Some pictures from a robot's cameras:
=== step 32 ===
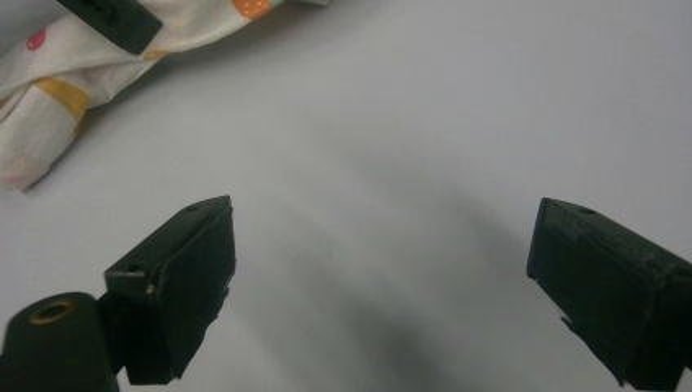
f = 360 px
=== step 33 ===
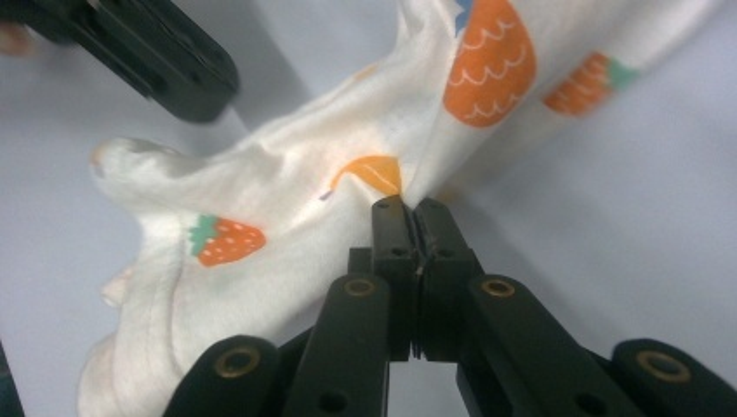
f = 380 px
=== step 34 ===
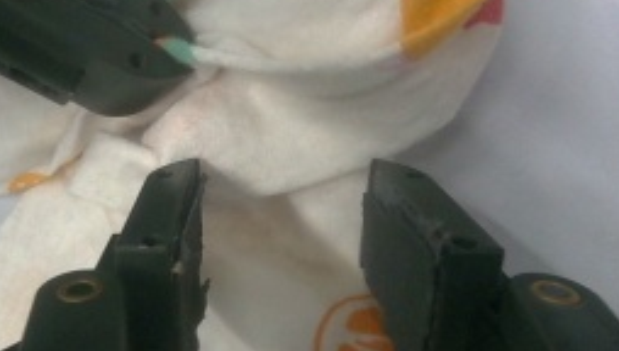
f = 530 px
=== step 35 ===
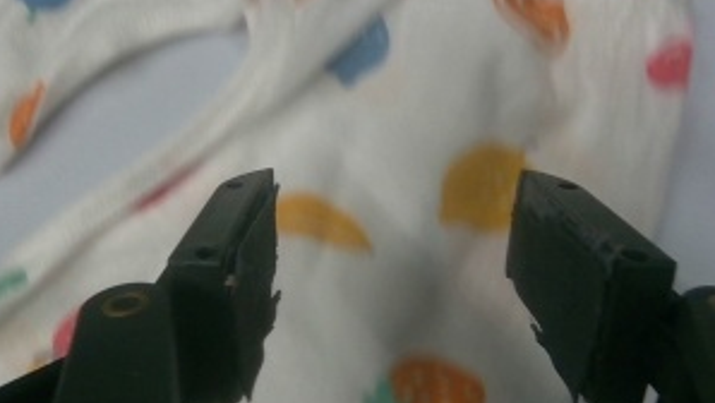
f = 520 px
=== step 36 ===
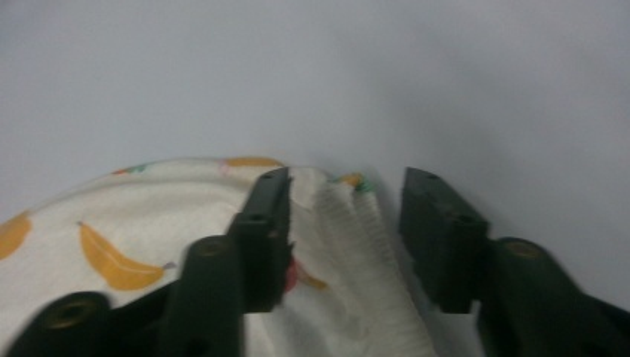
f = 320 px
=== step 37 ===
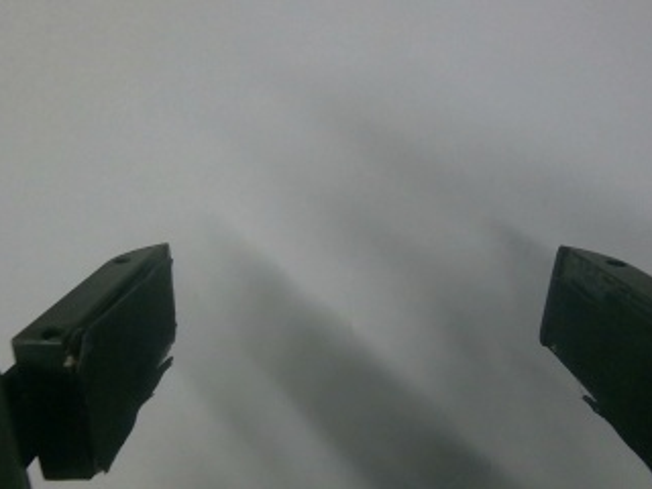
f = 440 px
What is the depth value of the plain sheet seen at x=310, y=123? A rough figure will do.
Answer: Roughly 159mm.
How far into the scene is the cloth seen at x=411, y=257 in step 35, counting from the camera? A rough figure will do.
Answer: Roughly 150mm.
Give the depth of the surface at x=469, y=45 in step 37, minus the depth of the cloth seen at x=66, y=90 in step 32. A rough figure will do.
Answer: -29mm.
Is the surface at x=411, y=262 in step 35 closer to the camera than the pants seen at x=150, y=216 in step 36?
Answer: Nope.
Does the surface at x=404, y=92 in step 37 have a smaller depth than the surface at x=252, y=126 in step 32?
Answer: Yep.
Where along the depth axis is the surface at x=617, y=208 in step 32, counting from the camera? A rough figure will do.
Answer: Roughly 159mm.
